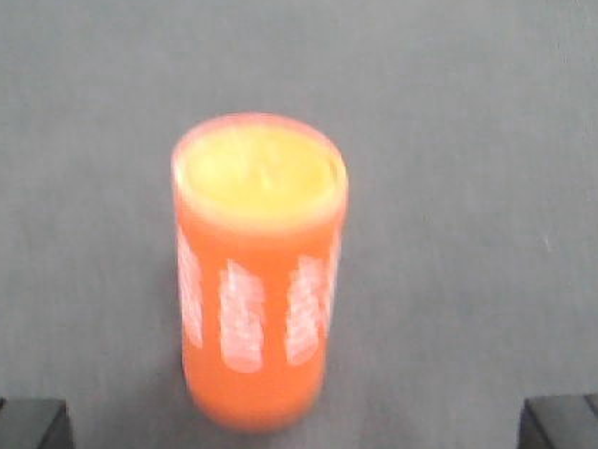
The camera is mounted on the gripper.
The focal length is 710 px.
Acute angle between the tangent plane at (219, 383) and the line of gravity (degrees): 2
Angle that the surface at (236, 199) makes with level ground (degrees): 4
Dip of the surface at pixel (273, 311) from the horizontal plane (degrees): 88
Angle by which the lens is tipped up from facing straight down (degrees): 49
